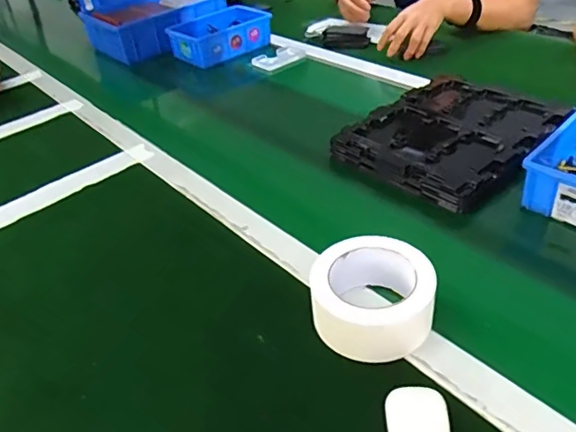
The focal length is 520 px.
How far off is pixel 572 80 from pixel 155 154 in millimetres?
704

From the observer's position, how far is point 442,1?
1006mm

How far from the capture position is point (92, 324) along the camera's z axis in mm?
551

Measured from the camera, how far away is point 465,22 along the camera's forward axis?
1.045 metres

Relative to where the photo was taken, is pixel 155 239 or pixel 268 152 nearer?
pixel 155 239

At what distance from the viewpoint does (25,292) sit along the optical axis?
57.0 centimetres

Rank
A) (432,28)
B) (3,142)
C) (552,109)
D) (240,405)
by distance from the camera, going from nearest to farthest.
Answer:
(240,405) < (552,109) < (3,142) < (432,28)

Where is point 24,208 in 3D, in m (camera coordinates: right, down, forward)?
(-0.368, -0.010, 0.718)

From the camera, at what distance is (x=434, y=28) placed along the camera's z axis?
999 millimetres

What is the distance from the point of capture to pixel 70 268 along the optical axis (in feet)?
1.948

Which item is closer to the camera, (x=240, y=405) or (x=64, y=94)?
(x=240, y=405)

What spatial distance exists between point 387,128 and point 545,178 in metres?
0.250

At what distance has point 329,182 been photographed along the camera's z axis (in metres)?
1.181

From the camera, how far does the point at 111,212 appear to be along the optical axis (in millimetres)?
658

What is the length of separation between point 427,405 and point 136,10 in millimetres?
1192

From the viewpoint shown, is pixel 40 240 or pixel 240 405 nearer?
pixel 240 405

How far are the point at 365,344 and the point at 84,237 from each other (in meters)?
0.372

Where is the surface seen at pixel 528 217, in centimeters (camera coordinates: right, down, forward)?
(28.8, 0.2, 61.8)

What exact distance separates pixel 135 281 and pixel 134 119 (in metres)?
0.828

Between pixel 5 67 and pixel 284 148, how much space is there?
0.722 meters

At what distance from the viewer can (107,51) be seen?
1.217 m

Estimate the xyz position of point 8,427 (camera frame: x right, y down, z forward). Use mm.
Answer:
(-262, 198, 483)

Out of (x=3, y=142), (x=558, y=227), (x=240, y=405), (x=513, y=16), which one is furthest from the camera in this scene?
(x=513, y=16)
